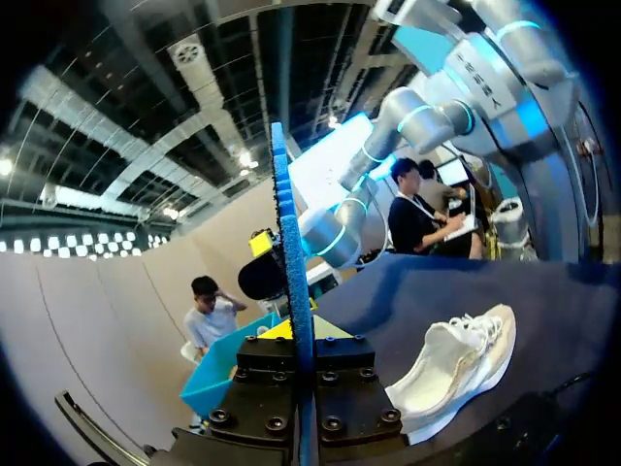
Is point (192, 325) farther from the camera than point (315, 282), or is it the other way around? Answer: point (315, 282)
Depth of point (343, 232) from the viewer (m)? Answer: about 0.52 metres
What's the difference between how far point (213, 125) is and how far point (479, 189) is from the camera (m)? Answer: about 1.98 metres
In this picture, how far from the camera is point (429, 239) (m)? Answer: about 1.23 metres
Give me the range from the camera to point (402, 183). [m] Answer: about 1.39 metres
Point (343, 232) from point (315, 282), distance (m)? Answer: about 1.44 metres
